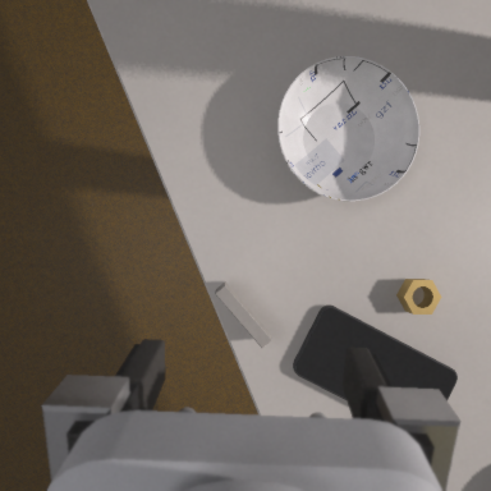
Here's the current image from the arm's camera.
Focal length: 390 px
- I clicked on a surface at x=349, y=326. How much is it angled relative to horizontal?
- ~0°
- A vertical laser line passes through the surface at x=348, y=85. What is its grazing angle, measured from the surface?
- ~50°
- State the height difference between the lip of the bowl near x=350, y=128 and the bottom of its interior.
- ~33 millimetres
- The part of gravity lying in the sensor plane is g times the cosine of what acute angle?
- ~88°
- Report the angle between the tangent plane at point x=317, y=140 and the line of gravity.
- ~90°
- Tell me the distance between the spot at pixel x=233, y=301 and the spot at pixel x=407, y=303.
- ~164 millimetres
